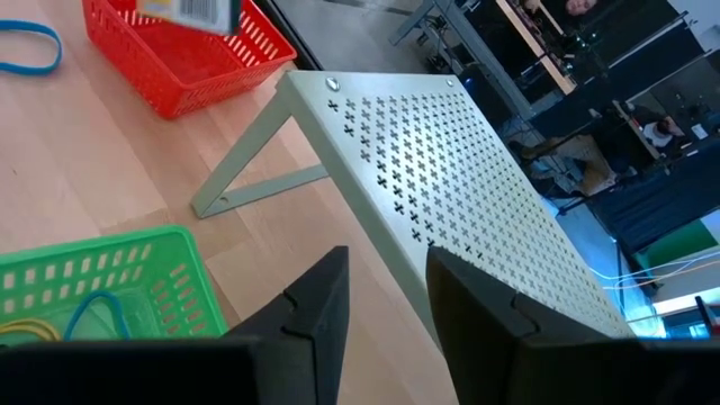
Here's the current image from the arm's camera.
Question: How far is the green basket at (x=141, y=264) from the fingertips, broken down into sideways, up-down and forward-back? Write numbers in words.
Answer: Fourteen centimetres left / five centimetres down / nine centimetres forward.

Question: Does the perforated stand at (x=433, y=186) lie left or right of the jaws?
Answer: Right.

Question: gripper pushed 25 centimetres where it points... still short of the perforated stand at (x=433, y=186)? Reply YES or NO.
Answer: NO.

